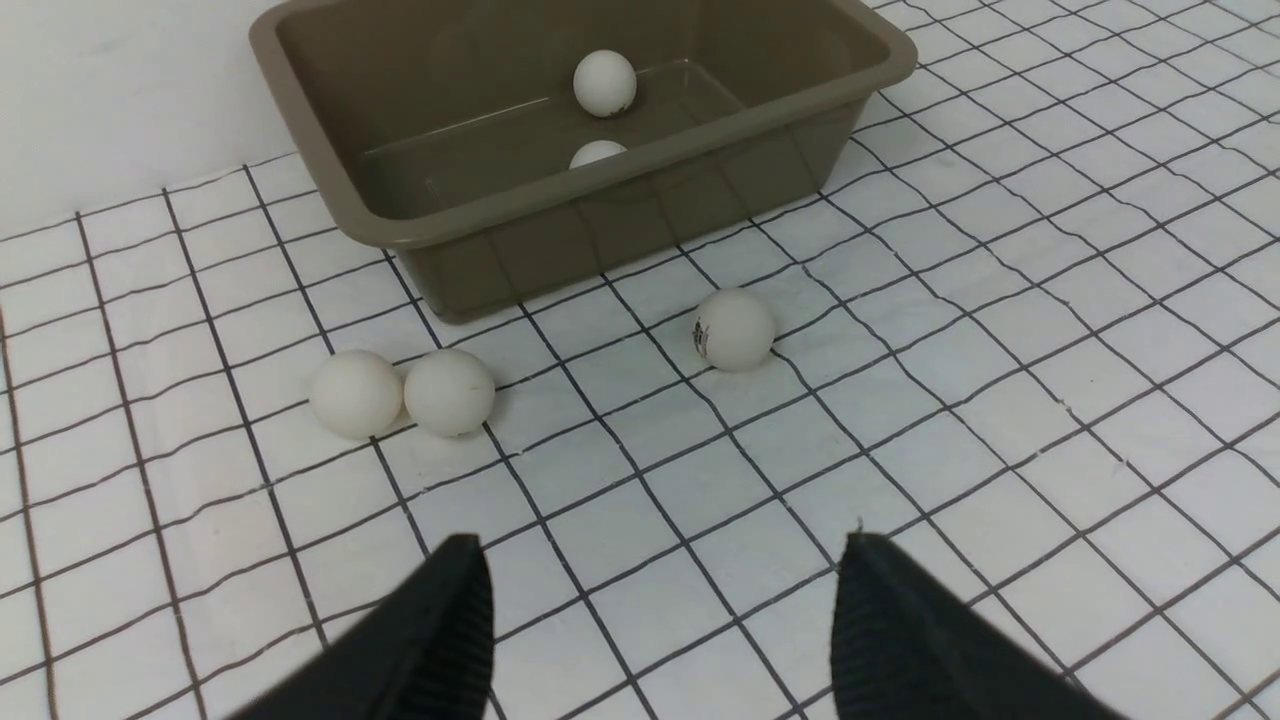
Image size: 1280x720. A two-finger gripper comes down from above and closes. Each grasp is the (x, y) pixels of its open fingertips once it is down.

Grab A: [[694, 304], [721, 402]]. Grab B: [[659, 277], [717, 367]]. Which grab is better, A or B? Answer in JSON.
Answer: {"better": "A", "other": "finger_hits_object"}

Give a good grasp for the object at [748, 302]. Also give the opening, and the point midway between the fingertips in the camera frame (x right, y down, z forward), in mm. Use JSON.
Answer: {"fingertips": [[645, 347], [813, 340]], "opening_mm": 85, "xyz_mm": [43, -14, 453]}

